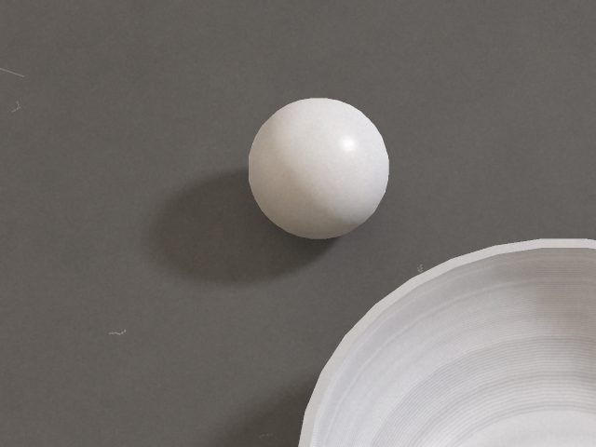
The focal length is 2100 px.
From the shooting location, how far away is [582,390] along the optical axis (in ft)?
1.971

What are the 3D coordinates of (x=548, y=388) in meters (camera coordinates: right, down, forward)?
(0.072, 0.047, 0.601)

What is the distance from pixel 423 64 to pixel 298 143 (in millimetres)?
86

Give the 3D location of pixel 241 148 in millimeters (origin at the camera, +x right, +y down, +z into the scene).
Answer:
(-18, -24, 659)

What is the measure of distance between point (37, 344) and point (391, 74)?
0.489 feet

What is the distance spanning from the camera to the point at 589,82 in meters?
0.677

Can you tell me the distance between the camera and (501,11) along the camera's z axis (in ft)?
2.277

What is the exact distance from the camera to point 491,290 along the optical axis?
0.594 meters

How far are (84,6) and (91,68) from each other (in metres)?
0.027

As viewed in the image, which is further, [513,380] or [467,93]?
[467,93]

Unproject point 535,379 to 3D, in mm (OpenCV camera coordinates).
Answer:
(68, 45, 601)

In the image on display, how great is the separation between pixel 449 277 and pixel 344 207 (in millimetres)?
45

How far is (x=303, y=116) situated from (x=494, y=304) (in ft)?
0.259

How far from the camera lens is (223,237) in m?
0.639

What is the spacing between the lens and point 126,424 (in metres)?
0.601

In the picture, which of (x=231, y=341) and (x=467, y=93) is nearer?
(x=231, y=341)

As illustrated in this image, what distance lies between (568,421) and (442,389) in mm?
38

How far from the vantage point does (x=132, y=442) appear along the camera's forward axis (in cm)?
59.7

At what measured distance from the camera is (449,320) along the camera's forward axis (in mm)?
593

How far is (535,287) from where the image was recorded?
0.596 metres
